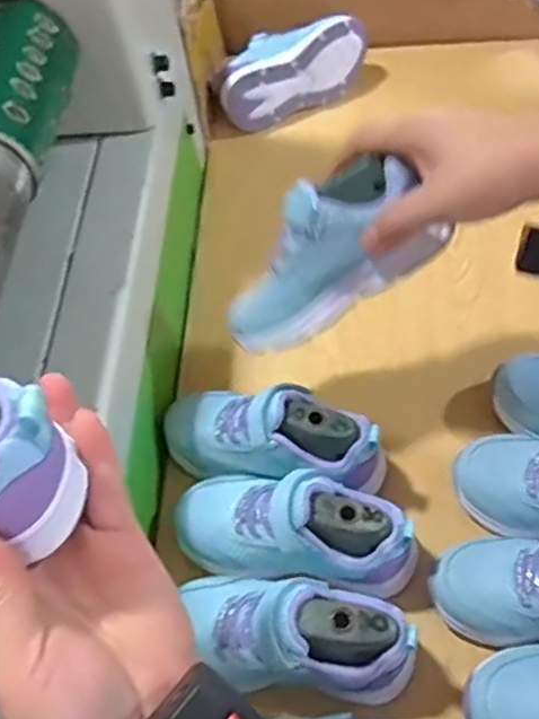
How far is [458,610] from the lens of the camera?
0.45 meters

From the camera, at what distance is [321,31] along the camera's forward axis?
29.89 inches

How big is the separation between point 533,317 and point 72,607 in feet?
1.66

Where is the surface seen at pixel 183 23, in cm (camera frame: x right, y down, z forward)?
(-7.9, -31.5, 70.9)

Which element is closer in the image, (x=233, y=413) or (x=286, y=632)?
(x=286, y=632)

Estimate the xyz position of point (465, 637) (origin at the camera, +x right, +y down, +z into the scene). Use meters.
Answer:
(0.132, 0.187, 0.469)

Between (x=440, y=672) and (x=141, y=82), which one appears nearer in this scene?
(x=440, y=672)

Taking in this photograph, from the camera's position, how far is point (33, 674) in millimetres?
258

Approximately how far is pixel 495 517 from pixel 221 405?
218 mm

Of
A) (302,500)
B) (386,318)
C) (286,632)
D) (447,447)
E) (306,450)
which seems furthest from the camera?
(386,318)

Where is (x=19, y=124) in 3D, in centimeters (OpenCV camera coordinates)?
(-15.0, -14.2, 46.2)

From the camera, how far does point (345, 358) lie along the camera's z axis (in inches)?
25.28

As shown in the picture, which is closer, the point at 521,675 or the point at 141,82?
the point at 521,675

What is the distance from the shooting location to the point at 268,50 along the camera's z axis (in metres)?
0.78

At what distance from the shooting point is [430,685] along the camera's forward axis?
45.7 centimetres

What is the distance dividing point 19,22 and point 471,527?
0.47 meters

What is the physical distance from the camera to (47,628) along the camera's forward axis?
0.27 meters

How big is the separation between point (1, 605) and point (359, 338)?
17.14 inches

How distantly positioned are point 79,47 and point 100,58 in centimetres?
1.6

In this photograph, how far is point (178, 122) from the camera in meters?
0.67

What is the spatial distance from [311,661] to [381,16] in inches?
28.61

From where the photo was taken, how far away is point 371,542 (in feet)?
1.50

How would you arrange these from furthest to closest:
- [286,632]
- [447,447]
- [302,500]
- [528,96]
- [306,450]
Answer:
[528,96] → [447,447] → [306,450] → [302,500] → [286,632]
